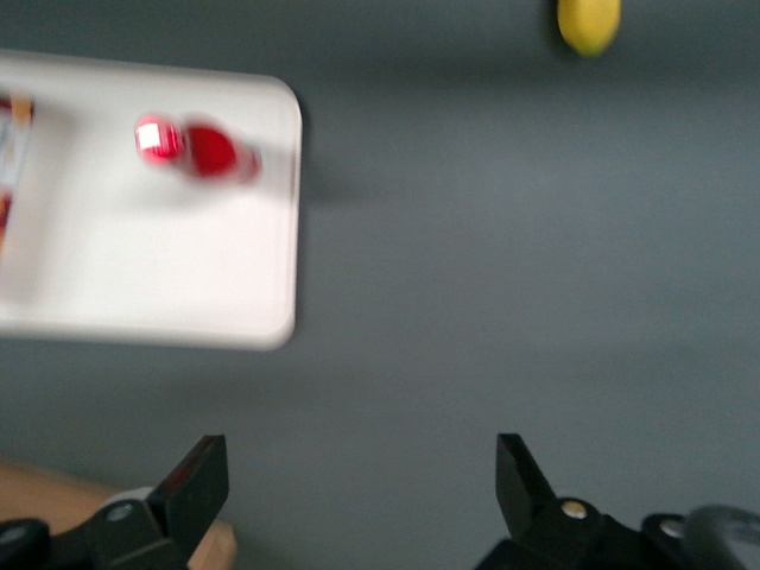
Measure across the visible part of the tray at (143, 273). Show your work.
Actual size ~ 28.2 cm
Edge pixels: (140, 342), (154, 66)
Size in the image = sqrt((154 - 140)**2 + (342 - 66)**2) = 276 px
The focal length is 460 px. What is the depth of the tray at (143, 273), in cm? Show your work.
Distance = focal length * actual size / size in the image = 460 * 28.2 / 276 = 47.0 cm
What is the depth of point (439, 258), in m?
0.494
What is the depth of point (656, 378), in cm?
52.6
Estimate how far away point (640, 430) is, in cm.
53.6
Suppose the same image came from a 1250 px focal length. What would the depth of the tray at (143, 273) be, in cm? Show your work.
Distance = focal length * actual size / size in the image = 1250 * 28.2 / 276 = 127.7 cm
